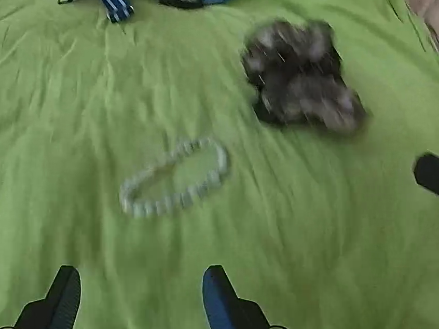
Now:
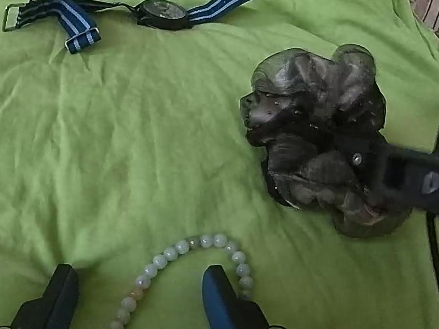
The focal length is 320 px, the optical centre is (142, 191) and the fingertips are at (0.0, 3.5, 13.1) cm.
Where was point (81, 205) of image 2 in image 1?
[122, 114]
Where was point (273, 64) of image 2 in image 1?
[261, 30]
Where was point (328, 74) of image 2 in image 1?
[302, 38]
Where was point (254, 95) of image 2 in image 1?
[248, 50]
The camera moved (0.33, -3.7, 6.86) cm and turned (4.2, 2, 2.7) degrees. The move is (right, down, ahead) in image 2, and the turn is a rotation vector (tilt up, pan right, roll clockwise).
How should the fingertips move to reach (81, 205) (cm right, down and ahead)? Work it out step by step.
Match in image 1: (122, 114)
Lens distortion: small
Corrected for the turn = (122, 114) rotated by (-4.2, -2, -2.7) degrees = (108, 140)
Parallax in y = 140 - 205 = -65 px
Pixels from centre = 140 - 191 = -51 px
Depth = (focal length · move down - pixels from centre · move ahead) / parallax = (320 · (-3.7) - (-51) · 6.86) / (-65) = (-1184 - (-349.86)) / (-65) = -834.14 / (-65) = 12.8 cm
Right of the camera = (x - centre x) · depth / focal length = (81 - 142) · 12.8 / 320 = -2.4 cm
Down from the camera = (y - centre y) · depth / focal length = (205 - 191) · 12.8 / 320 = 0.6 cm
Offset = (right, down, depth) - fingertips = (-2.4, 0.6, 12.8) - (0.0, 3.5, 13.1) = (-2.4, -2.9, -0.3) cm
Between the fingers? no
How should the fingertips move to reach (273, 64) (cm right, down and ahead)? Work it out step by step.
Match in image 1: (261, 30)
Lens distortion: too large to triangulate
Depth by eye ≈ 14.2 cm
Right of the camera ≈ 6.6 cm
Down from the camera ≈ -6.4 cm
Offset = (right, down, depth) - fingertips = (6.6, -6.4, 14.2) - (0.0, 3.5, 13.1) = (6.6, -9.9, 1.1) cm
Between the fingers? no
